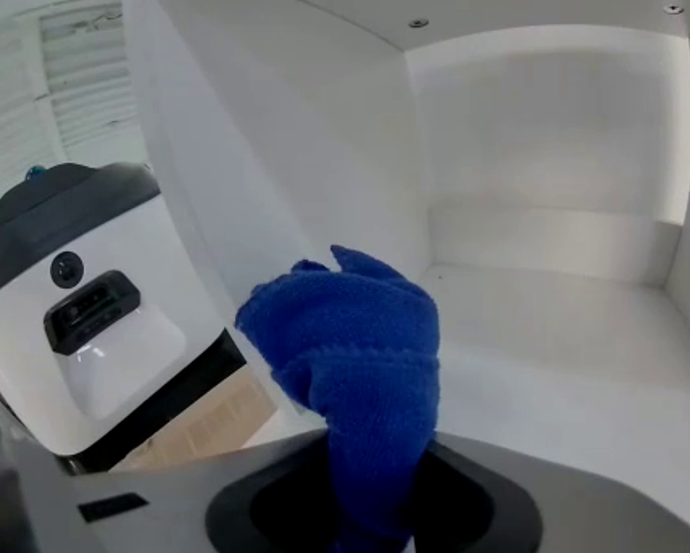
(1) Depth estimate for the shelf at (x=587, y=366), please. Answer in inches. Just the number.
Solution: 4.0
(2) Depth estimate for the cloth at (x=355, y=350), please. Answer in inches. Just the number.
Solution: 3.1
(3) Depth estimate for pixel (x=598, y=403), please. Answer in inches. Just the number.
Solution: 3.1
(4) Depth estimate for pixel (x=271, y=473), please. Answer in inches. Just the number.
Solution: 2.4
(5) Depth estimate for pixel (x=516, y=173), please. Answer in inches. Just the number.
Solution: 7.7
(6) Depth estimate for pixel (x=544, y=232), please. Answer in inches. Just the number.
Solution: 7.4
